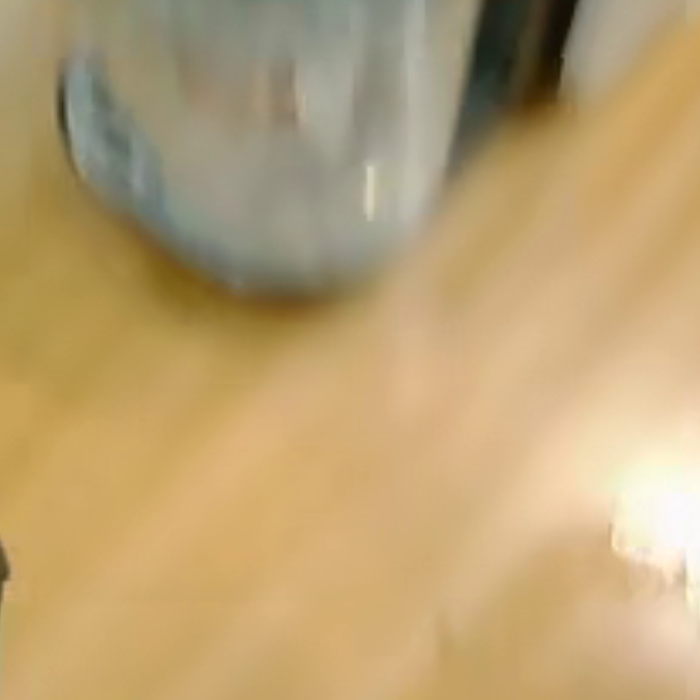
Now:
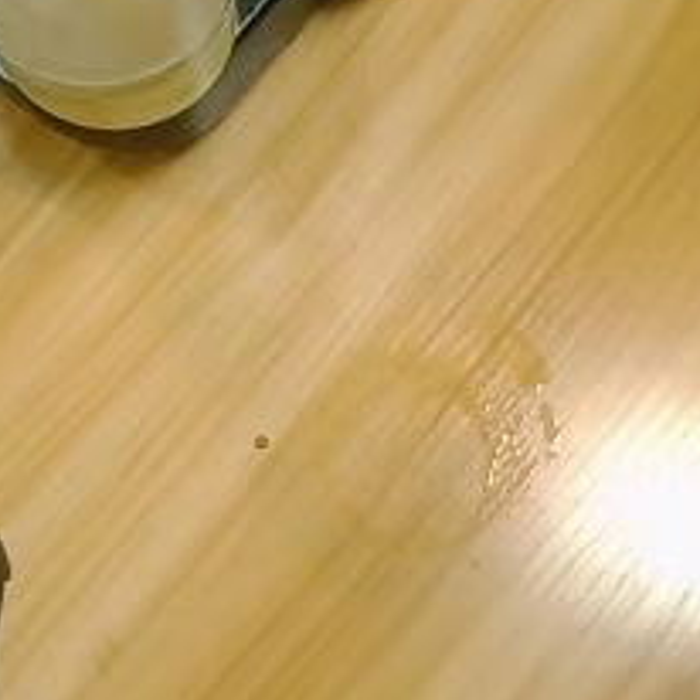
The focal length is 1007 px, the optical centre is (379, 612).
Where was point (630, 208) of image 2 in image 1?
out of view
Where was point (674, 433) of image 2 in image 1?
out of view
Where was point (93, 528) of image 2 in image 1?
out of view
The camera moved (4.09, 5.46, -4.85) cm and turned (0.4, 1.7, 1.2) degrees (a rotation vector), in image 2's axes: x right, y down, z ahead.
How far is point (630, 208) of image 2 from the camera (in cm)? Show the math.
Same point in image 1: out of view, so can't triangulate
Estimated depth ≈ 29.6 cm
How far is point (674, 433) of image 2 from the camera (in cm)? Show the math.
Same point in image 1: out of view, so can't triangulate
Estimated depth ≈ 28.9 cm
